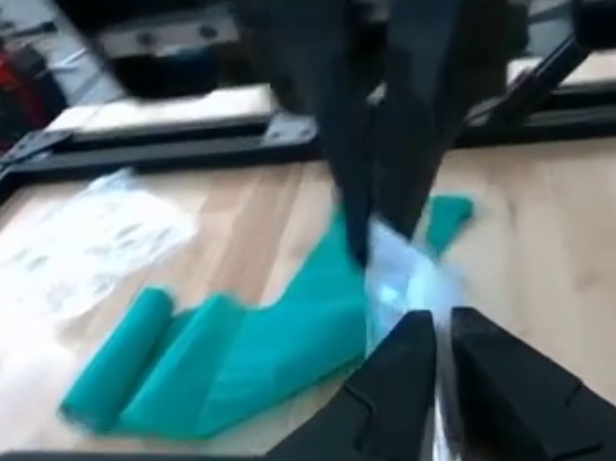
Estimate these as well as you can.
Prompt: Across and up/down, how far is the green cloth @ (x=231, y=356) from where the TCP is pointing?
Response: Slide 103 millimeters to the left and 148 millimeters down.

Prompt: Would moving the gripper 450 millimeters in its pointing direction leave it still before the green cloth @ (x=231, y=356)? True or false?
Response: False

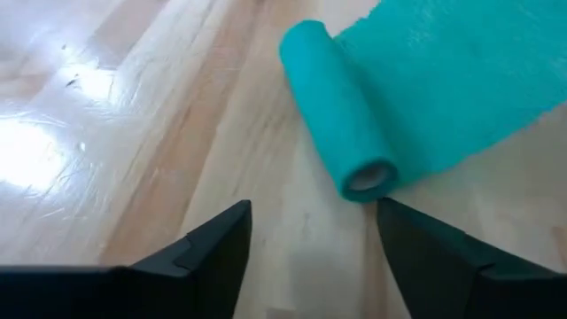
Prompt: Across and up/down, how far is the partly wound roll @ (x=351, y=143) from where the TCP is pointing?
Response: Slide 15 millimeters to the right and 25 millimeters up.

